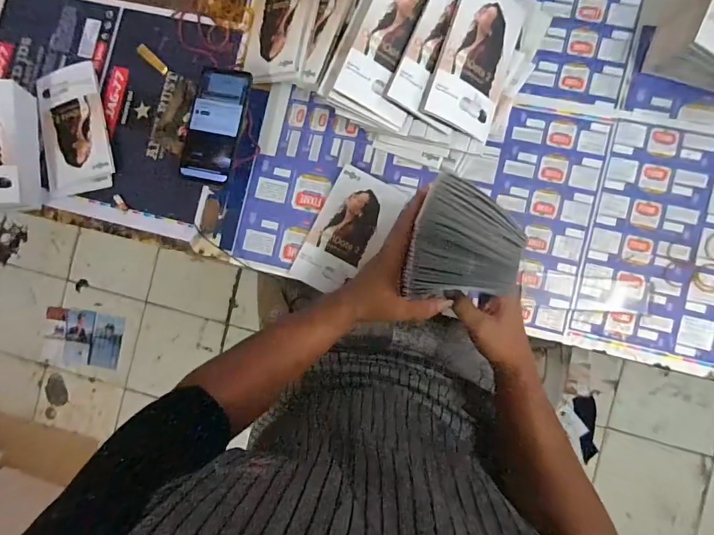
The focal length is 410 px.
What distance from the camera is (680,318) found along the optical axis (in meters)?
0.55

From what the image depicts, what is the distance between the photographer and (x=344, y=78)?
50.5cm

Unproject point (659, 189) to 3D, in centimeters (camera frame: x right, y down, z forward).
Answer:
(40.2, -10.3, 55.6)

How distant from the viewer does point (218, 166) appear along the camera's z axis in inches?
21.90

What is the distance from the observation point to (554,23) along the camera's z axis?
22.37 inches

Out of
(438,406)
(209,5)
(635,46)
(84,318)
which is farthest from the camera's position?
(84,318)

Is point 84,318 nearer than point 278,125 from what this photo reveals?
No

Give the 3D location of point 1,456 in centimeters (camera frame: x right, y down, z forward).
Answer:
(-123.3, 65.5, 140.2)

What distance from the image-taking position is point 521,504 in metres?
0.43

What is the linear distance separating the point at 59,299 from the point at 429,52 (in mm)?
1531

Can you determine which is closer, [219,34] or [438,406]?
[438,406]

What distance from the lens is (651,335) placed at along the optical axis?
1.819ft

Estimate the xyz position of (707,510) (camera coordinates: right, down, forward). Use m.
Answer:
(1.005, 0.699, 1.207)

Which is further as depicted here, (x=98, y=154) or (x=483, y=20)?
(x=98, y=154)

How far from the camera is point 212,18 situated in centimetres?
62.0

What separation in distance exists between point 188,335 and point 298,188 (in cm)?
100.3

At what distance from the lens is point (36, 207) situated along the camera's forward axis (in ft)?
2.02

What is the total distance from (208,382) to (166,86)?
18.10 inches

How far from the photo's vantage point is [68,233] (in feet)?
4.67

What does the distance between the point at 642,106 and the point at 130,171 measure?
28.91 inches

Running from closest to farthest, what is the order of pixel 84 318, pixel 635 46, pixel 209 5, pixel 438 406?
pixel 438 406 → pixel 635 46 → pixel 209 5 → pixel 84 318

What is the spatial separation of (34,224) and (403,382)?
1537 mm

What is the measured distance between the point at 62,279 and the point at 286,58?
4.336 feet
